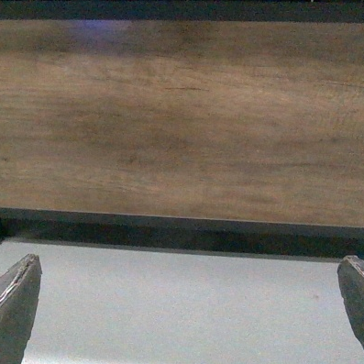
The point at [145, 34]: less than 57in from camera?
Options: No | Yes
Yes
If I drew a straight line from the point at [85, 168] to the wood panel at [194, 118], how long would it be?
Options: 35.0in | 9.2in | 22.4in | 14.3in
9.2in
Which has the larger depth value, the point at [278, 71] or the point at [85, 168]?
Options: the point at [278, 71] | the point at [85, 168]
the point at [85, 168]
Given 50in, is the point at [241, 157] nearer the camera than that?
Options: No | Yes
Yes
